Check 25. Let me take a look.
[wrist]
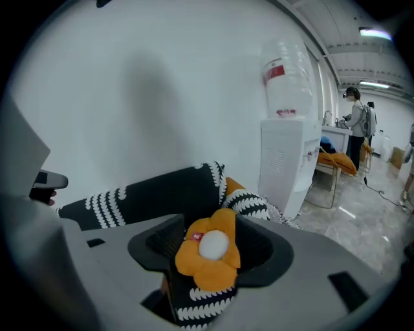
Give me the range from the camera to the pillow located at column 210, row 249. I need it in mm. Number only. 273
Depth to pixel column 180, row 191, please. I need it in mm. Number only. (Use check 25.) 442
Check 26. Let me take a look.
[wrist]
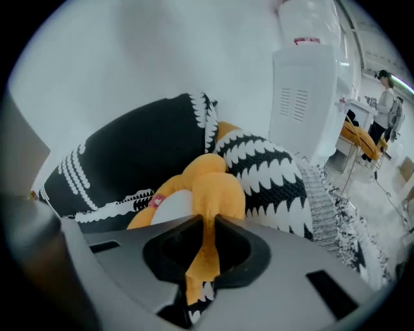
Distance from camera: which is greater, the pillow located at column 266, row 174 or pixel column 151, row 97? pixel column 151, row 97
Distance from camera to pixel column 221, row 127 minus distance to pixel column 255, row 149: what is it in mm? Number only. 122
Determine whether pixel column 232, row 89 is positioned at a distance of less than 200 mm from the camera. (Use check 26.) no
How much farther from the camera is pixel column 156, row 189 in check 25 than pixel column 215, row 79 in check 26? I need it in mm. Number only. 123
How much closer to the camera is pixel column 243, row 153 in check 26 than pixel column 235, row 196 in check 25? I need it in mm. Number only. 227
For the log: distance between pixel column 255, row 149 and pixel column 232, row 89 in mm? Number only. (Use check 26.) 316
